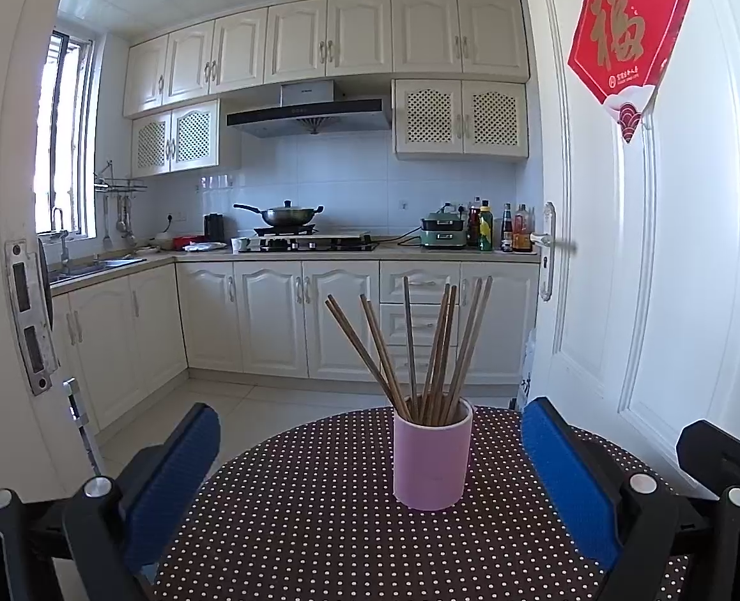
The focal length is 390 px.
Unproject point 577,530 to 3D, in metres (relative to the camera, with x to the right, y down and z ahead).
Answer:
(0.053, 0.060, 0.079)

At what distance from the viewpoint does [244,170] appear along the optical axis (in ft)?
8.062

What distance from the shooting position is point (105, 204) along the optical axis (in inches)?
81.64

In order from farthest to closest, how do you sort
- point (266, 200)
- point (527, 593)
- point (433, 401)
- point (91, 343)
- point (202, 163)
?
1. point (266, 200)
2. point (202, 163)
3. point (91, 343)
4. point (433, 401)
5. point (527, 593)

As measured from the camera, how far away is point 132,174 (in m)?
2.282

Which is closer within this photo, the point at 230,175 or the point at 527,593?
the point at 527,593

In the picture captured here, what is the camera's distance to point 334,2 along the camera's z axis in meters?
1.775

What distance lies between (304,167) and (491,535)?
7.878 ft

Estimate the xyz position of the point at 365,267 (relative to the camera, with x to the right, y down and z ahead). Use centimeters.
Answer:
(-2.4, -16.3, 196.7)

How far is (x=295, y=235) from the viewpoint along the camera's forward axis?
2.139m

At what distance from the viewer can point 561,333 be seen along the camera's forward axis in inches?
34.89

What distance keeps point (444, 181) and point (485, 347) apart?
3.387 feet

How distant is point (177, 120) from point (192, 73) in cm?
33.6

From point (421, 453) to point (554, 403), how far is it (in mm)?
684

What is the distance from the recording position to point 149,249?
233.0 centimetres

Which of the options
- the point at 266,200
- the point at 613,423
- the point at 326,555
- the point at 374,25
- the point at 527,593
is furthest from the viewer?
the point at 266,200

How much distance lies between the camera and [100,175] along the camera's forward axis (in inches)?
78.13

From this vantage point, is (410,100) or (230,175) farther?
(230,175)

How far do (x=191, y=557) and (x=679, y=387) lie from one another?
0.660m

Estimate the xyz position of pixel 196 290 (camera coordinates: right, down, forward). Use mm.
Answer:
(-993, -57, 2113)

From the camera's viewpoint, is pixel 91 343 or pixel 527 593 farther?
pixel 91 343

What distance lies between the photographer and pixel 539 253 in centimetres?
186.4

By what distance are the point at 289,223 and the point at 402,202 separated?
703 mm
